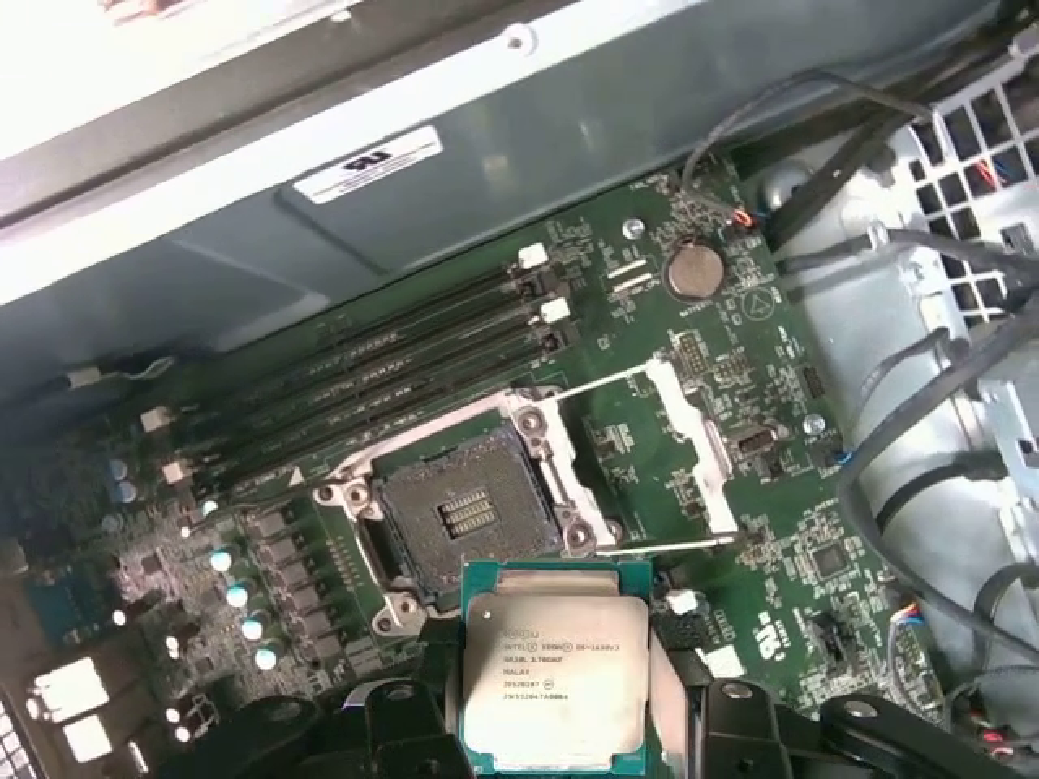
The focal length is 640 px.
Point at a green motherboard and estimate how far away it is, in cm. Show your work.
Pixel: (629, 317)
Edge pixels: (146, 635), (831, 415)
Apparent size = sqrt((831 - 146)**2 + (635 - 415)**2) = 719 px
True size ~ 28.1 cm
Depth = focal length * true size / apparent size = 640 * 28.1 / 719 = 25.0 cm
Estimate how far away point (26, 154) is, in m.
0.092
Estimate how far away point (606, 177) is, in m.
0.230
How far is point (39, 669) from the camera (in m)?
0.227
